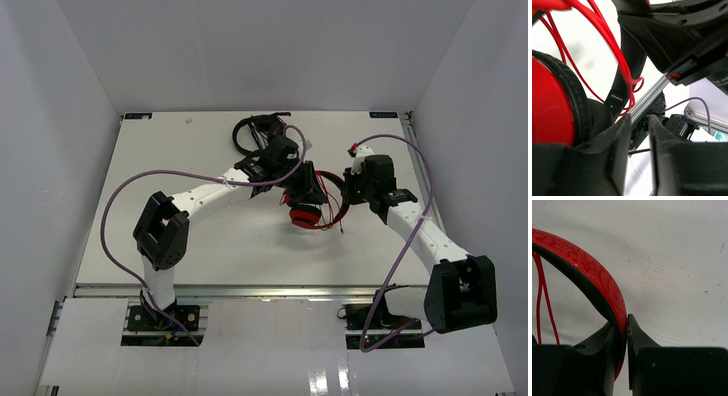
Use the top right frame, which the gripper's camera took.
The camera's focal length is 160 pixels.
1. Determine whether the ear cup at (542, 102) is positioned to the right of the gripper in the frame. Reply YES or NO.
NO
